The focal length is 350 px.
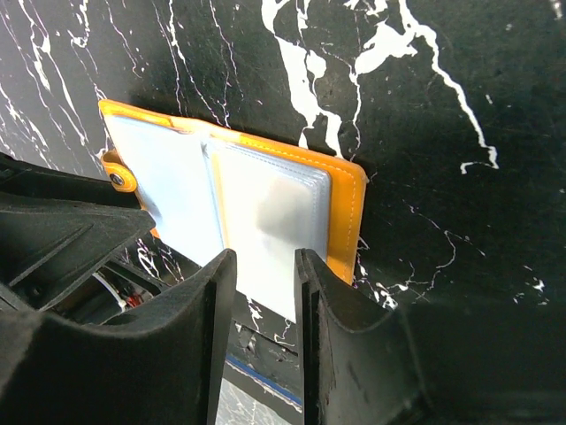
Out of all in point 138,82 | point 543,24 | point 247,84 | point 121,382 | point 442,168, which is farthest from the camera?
point 138,82

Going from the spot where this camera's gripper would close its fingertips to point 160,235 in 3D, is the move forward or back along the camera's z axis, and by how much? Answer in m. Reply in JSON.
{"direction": "forward", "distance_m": 0.089}

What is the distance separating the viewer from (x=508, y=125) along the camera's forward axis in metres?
0.09

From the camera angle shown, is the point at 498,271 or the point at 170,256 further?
the point at 170,256

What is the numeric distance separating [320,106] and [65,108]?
8.48 inches

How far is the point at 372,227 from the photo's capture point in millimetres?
138

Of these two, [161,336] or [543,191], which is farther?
[543,191]

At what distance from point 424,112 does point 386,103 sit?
0.01 meters

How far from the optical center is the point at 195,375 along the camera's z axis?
75 millimetres

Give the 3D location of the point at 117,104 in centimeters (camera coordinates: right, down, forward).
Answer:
(-8.8, -5.9, 18.3)

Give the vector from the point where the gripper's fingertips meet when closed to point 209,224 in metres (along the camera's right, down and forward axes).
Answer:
(-0.033, -0.012, 0.041)

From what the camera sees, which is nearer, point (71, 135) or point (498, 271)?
point (498, 271)

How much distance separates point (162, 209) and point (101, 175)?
99 millimetres

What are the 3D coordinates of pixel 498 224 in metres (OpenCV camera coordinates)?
(0.067, 0.003, 0.108)

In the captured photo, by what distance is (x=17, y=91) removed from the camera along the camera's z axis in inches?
11.28

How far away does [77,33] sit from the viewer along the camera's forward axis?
0.617 feet

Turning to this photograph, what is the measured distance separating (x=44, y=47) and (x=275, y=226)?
196mm

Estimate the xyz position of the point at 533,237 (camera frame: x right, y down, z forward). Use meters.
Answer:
(0.075, 0.007, 0.103)

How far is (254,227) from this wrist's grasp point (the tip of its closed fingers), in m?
0.02

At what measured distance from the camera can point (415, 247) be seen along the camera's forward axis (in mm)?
132

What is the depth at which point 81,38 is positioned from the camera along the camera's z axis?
0.618ft

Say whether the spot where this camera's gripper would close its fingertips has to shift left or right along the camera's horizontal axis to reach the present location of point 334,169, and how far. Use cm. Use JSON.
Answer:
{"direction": "right", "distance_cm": 2.7}

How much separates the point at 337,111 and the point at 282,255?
0.235 feet

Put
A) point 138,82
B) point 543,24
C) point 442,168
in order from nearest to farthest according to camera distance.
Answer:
point 543,24 → point 442,168 → point 138,82

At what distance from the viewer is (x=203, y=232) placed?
0.20 m

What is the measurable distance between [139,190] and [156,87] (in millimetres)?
71

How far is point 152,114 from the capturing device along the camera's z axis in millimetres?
172
